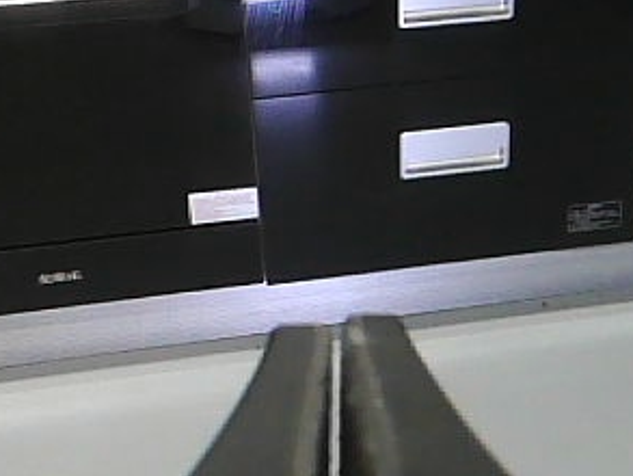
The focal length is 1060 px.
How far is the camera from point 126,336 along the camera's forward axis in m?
1.65

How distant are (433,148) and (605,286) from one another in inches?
15.89

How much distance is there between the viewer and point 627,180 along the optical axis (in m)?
1.63

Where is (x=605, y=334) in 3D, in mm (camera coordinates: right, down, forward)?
(440, 145, 1656)

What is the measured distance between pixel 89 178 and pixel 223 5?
31.0cm

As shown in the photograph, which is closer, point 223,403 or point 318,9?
point 318,9

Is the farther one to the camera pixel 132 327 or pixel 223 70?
pixel 132 327

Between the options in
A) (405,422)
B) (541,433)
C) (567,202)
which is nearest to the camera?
(405,422)

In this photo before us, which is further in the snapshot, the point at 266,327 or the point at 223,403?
the point at 266,327

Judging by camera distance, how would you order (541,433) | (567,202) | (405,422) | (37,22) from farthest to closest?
(567,202), (541,433), (37,22), (405,422)

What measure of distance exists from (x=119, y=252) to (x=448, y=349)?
0.51 meters

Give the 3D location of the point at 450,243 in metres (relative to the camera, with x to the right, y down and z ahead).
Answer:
(0.204, 0.008, 1.642)

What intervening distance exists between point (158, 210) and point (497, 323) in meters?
0.56

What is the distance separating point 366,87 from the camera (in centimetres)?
148.3

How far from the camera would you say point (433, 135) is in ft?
5.05

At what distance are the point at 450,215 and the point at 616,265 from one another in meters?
0.30

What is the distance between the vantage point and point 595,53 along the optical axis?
1.51m

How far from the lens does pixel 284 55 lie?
56.64 inches

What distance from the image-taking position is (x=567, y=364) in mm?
1602

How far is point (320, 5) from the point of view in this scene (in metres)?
1.41

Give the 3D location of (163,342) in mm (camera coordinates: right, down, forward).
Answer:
(-233, 158, 1661)

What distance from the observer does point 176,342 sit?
1664 millimetres

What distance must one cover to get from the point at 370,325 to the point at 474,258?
156.9 centimetres
